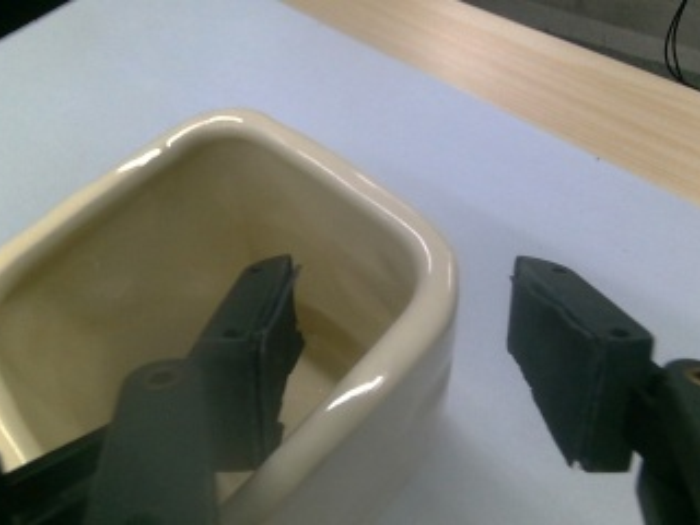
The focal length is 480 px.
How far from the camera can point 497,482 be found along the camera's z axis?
16.0 cm

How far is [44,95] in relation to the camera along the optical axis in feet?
1.035

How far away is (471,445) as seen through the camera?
168mm

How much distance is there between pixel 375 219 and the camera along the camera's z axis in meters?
0.097

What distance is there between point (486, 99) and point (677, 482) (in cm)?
26.9

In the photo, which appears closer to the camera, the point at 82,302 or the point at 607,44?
the point at 82,302

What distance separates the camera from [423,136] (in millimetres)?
250

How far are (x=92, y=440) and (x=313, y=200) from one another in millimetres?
67

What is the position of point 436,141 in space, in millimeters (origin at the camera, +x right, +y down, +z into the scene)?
(45, -63, 247)

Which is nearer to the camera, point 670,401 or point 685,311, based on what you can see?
point 670,401

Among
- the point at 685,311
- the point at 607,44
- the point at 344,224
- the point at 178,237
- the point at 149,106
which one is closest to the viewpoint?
the point at 344,224

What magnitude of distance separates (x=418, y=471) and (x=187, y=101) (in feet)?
0.807

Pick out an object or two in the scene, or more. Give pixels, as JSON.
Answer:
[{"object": "cup", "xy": [193, 329]}]

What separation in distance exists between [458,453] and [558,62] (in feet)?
0.841

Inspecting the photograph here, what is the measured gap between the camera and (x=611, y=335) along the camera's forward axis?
2.77 inches

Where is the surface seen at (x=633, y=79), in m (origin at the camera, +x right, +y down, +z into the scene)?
(0.174, -0.112, 0.285)

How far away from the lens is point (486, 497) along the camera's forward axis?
15.8 centimetres

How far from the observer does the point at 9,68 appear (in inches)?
13.34
